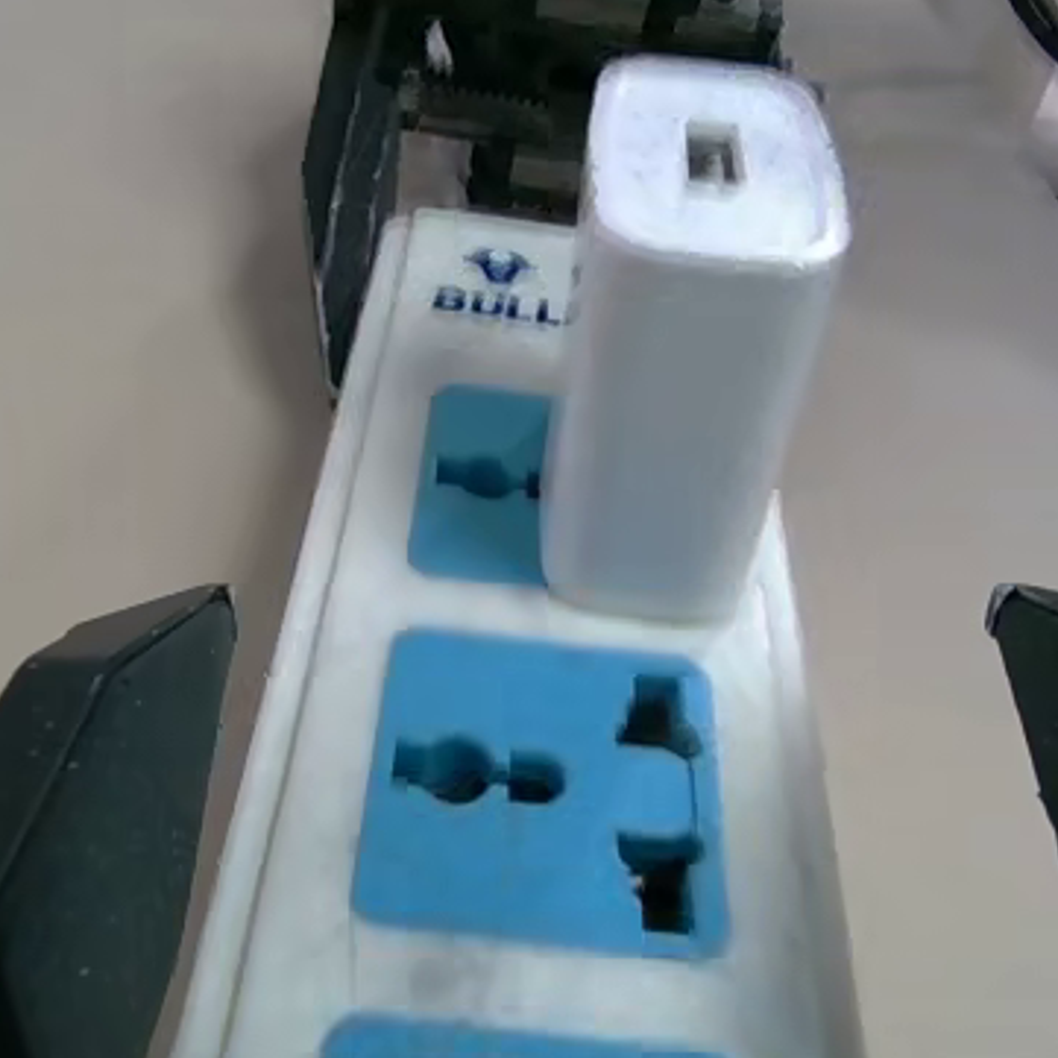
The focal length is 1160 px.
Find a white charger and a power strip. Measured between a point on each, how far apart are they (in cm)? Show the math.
White charger: pixel (693, 332), depth: about 9.9 cm
Power strip: pixel (561, 921), depth: about 10.1 cm
Gap in the image plane: about 5.2 cm
Depth gap = 10.1 - 9.9 = 0.2 cm
Distance = sqrt(gap in the image plane^2 + depth gap^2) = sqrt(5.2^2 + 0.2^2) = 5.2 cm
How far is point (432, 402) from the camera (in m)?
0.145
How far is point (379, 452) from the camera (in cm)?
14.0
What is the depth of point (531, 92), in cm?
20.5
